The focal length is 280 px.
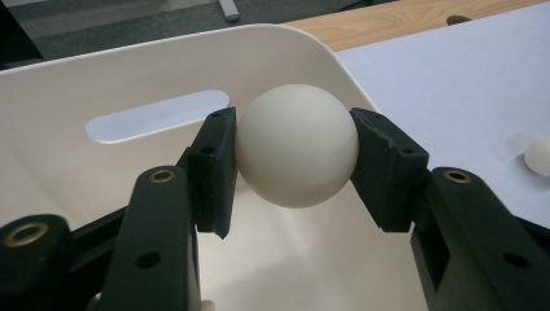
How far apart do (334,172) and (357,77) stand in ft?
0.88

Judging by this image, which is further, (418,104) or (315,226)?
(418,104)

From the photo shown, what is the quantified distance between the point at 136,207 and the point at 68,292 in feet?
0.07

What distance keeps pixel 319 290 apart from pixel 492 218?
172mm

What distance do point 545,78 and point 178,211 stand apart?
1.594 ft

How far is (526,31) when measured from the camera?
0.41 meters

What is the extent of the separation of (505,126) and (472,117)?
36mm

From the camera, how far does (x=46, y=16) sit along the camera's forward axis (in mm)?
1334

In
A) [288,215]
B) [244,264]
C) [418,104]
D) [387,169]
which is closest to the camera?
[387,169]

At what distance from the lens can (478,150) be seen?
292 millimetres

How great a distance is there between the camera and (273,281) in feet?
0.69

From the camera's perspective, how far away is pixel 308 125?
95mm

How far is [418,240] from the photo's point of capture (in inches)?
3.05

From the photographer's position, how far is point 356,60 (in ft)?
1.15

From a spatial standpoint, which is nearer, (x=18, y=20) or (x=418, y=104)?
(x=418, y=104)

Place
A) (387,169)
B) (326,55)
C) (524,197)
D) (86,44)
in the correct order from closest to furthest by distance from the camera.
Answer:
(387,169)
(326,55)
(524,197)
(86,44)

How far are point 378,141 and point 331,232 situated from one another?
0.13 meters

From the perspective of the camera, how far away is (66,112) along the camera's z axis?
14.0 centimetres

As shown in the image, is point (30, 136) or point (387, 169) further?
point (30, 136)

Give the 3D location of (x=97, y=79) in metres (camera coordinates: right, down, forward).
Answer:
(-0.084, -0.036, 0.133)

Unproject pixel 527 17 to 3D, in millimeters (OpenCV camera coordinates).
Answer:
(384, -208, 423)

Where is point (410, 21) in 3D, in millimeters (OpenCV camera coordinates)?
(215, -210, 436)

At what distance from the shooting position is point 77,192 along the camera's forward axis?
0.18 metres
